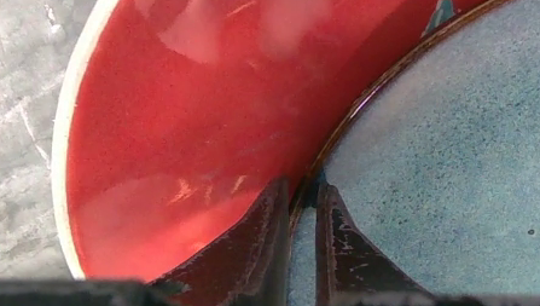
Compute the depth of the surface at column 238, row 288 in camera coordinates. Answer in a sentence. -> Along the camera's viewing axis, the surface at column 238, row 288 is 7.7 centimeters out.
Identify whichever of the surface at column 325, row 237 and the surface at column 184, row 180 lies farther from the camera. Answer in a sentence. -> Checking the surface at column 325, row 237 against the surface at column 184, row 180, the farther from the camera turns out to be the surface at column 184, row 180.
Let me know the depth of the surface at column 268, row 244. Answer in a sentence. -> The surface at column 268, row 244 is at a depth of 9.7 centimeters.
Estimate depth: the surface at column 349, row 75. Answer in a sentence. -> Measured from the camera, the surface at column 349, row 75 is 14.4 centimeters away.
